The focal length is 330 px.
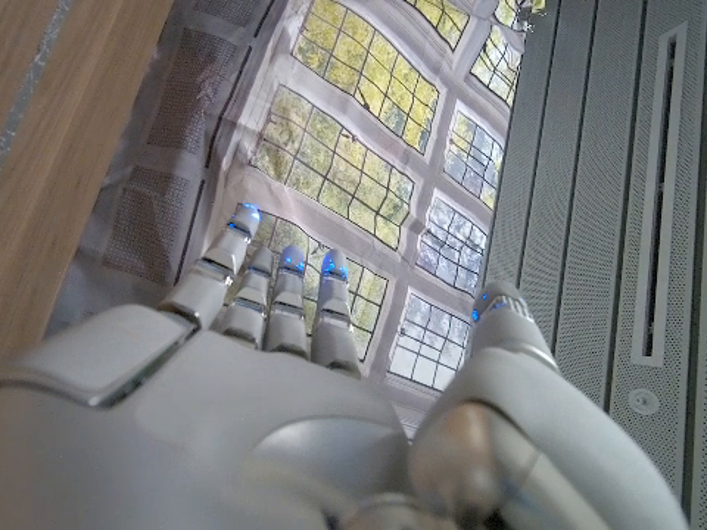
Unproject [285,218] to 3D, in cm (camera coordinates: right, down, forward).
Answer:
(-12.0, -7.3, 55.6)

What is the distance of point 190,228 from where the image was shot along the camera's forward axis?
52.4cm

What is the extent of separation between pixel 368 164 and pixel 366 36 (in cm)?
24.6

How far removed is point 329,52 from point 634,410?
1322 millimetres

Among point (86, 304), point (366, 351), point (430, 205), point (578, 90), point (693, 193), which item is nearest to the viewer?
point (86, 304)

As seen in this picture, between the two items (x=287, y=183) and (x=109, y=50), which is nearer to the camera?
(x=109, y=50)

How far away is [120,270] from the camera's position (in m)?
0.501

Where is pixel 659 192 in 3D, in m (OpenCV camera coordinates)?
(1.062, -0.233, 1.272)

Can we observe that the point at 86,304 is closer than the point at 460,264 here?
Yes

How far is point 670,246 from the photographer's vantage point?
3.913ft

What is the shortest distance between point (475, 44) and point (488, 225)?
430mm

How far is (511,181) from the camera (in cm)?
187.0

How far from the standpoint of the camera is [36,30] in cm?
26.2

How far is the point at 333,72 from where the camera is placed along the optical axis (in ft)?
2.151

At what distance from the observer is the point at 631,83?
1.491m

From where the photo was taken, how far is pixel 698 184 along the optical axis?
1189 millimetres

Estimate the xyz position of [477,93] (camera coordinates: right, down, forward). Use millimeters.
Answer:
(314, -406, 892)

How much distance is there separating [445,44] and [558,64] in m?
1.415

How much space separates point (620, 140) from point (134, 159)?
1.734 meters

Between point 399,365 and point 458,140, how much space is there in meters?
0.521

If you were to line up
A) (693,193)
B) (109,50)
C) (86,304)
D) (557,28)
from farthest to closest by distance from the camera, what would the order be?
(557,28)
(693,193)
(86,304)
(109,50)

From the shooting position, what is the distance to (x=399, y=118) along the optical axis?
740 mm

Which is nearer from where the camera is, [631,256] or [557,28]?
[631,256]
